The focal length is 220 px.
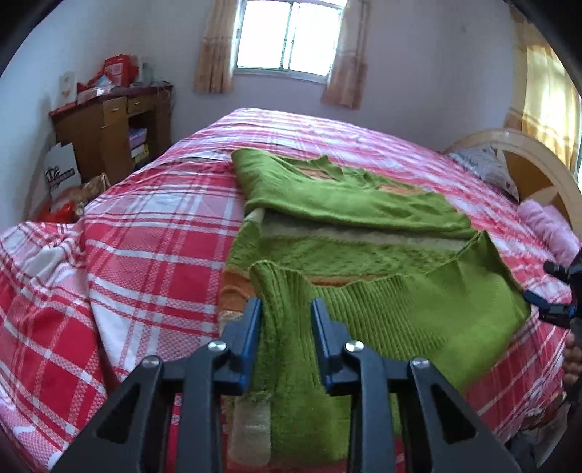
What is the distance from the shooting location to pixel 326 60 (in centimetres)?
161.4

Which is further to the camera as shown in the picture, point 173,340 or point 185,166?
point 185,166

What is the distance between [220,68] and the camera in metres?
1.494

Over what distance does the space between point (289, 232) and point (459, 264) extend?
0.659 feet

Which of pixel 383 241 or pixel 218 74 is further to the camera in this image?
pixel 218 74

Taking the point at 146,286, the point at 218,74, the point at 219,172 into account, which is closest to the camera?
the point at 146,286

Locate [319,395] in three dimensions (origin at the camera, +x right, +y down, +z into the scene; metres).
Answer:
(0.019, 0.078, 0.098)

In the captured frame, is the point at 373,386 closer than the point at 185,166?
Yes

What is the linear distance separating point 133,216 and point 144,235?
0.045 meters

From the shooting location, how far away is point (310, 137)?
631 mm

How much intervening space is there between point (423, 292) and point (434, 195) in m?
0.328

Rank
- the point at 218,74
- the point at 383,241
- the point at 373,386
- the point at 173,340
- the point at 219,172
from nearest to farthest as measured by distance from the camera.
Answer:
the point at 373,386 < the point at 173,340 < the point at 383,241 < the point at 219,172 < the point at 218,74

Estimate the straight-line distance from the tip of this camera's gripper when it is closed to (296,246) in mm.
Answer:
80

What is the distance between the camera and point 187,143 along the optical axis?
1.526 feet

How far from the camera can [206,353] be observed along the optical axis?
6.9 cm

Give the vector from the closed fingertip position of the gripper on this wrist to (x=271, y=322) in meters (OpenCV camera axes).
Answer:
(-0.006, 0.004, -0.019)

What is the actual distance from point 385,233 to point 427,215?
0.129 m

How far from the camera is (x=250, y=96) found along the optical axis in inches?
70.35

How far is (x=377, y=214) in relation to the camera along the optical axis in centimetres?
25.7

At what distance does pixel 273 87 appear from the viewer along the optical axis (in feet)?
5.743

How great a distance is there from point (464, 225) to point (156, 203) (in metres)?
0.464

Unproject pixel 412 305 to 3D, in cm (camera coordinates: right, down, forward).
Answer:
(10.5, 4.7, 15.5)

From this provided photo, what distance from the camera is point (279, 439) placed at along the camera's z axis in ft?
0.260

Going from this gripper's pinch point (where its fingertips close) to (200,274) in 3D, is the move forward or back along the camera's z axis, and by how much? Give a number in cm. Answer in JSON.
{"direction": "forward", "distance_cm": 3.8}

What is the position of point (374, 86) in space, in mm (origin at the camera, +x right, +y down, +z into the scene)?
(911, -1622, 1660)

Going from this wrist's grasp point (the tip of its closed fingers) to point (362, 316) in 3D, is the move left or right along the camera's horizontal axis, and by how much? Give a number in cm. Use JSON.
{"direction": "right", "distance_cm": 5.6}
